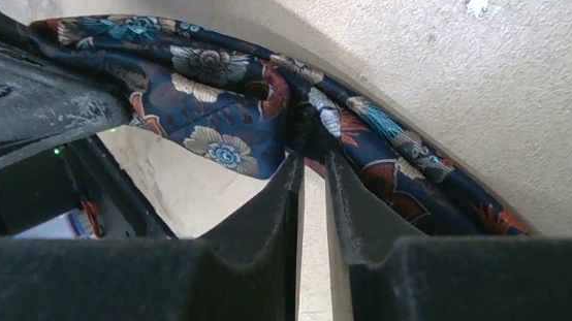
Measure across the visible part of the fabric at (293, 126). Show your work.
Actual size ~ 15.4 cm
Opposite edges: (31, 25), (502, 206)
Size in the image = sqrt((502 - 31)**2 + (206 - 25)**2) = 505 px
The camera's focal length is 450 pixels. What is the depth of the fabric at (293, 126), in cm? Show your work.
Distance = focal length * actual size / size in the image = 450 * 15.4 / 505 = 13.7 cm
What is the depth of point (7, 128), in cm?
14.8
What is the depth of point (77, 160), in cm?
33.7
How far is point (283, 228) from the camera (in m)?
0.086
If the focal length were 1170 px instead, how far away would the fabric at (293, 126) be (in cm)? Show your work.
Distance = focal length * actual size / size in the image = 1170 * 15.4 / 505 = 35.7 cm
